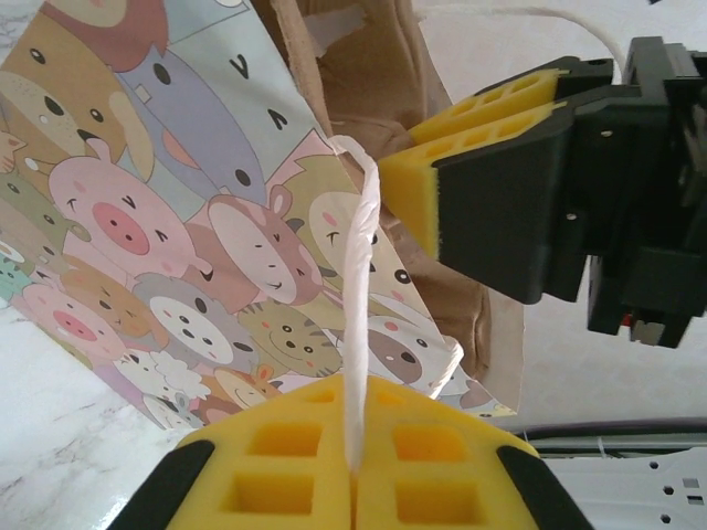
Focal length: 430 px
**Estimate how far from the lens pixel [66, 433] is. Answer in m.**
In camera coordinates, pixel [66, 433] has a depth of 0.28 m.

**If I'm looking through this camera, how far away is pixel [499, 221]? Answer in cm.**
In camera coordinates, pixel [499, 221] has a depth of 13 cm.

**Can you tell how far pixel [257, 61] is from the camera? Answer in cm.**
The distance from the camera to pixel [257, 61] is 10 cm.

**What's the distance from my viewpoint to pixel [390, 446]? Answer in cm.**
In this image, the depth of pixel [390, 446] is roughly 6 cm.

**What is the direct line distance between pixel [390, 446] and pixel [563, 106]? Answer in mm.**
The distance separating pixel [390, 446] and pixel [563, 106] is roughly 105 mm.

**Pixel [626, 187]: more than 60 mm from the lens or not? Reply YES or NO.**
YES

